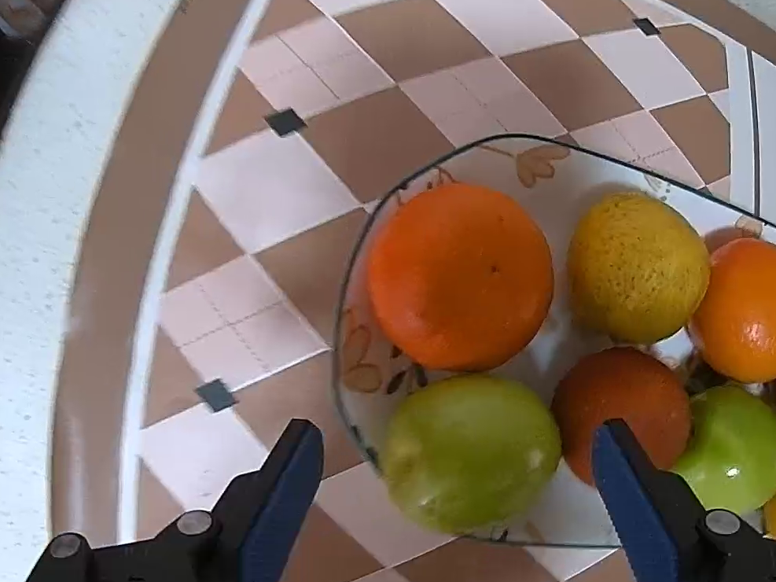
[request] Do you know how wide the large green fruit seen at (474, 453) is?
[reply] approx. 0.054 metres
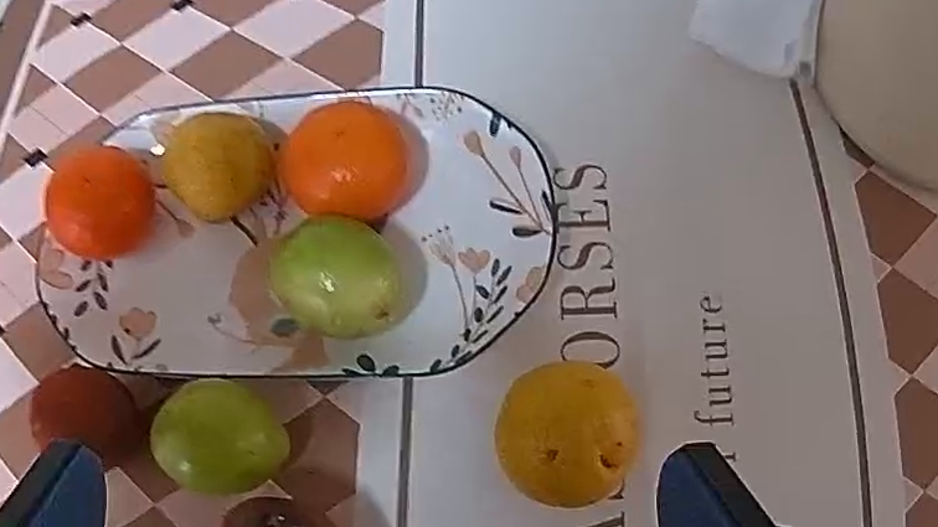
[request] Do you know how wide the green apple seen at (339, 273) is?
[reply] approx. 0.054 metres
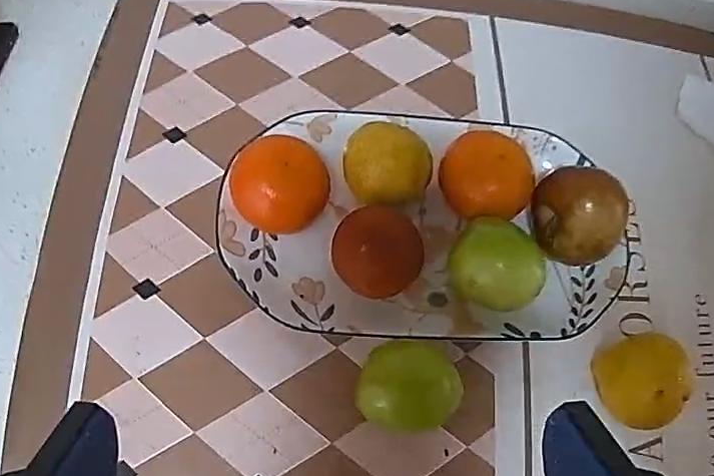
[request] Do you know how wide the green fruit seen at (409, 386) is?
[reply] approx. 0.061 metres
